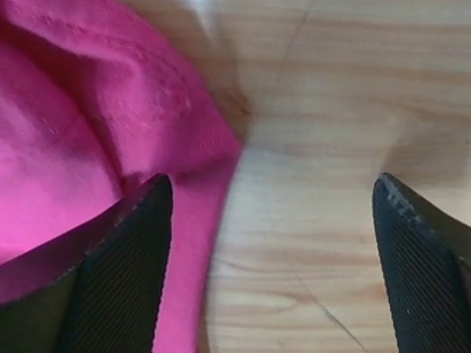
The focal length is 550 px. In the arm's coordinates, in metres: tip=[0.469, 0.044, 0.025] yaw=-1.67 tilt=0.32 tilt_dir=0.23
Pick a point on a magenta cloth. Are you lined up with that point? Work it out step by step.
Magenta cloth: pixel (4, 98)
Where the gripper would land: (275, 178)
Error right in the picture ≈ -0.053 m
Error up in the picture ≈ 0.040 m
Picture right, in the arm's axes = (cos(yaw), sin(yaw)) = (cos(-1.67), sin(-1.67)) = (-0.099, -0.995)
Picture up, in the arm's axes = (-sin(yaw), cos(yaw)) = (0.995, -0.099)
Move = error right · picture right + error up · picture up = -0.053 · (-0.099, -0.995) + 0.040 · (0.995, -0.099) = (0.045, 0.049) m
New position = tip + move = (0.469, 0.044) + (0.045, 0.049) = (0.514, 0.093) m
Length of the move = √(0.045² + 0.049²) = 0.067 m
Lined up (within 0.02 m)? 0.067 ≥ 0.02, so no
